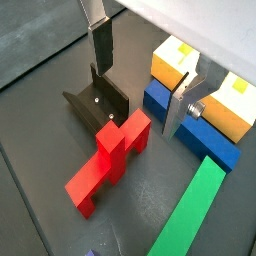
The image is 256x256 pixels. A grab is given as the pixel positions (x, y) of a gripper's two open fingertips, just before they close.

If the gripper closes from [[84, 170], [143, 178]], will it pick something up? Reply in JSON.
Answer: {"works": false, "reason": "slips"}

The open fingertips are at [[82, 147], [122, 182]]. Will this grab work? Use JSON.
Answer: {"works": true}

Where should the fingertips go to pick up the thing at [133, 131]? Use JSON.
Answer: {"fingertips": [[106, 121], [115, 186]]}

